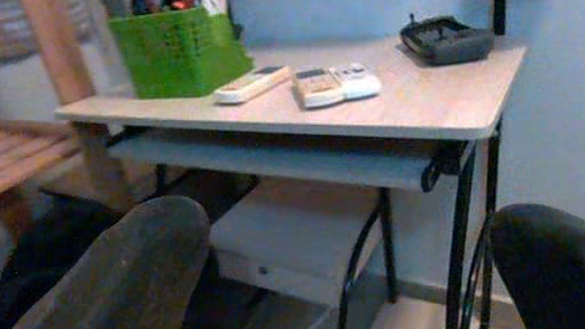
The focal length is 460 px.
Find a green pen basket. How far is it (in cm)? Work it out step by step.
Pixel: (179, 54)
Endpoints: (125, 61), (243, 45)
Size in pixels = sqrt((243 - 125)^2 + (61 - 45)^2) = 119 px
True size: about 17.5 cm
Distance = focal length * true size / size in pixels = 460 * 17.5 / 119 = 67.6 cm
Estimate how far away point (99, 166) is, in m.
0.771
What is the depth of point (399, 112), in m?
0.492
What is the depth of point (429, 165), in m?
0.503
